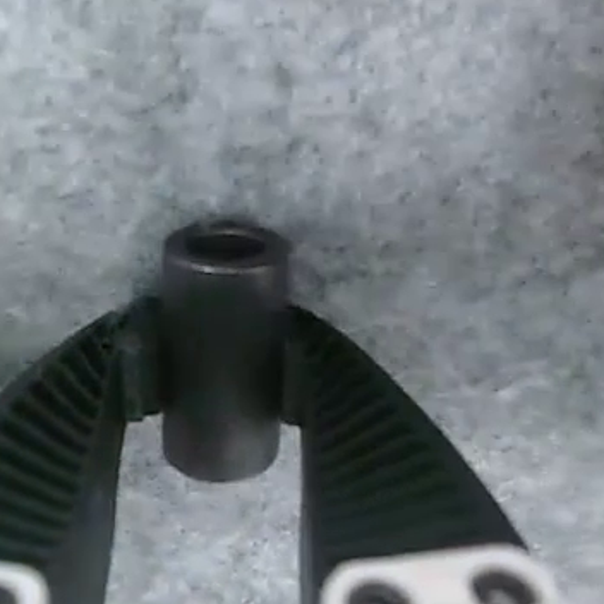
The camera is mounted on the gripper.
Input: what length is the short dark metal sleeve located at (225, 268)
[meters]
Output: 0.037
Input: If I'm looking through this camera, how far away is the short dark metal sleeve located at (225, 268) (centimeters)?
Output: 10.1
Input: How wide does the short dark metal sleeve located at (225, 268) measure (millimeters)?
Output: 17
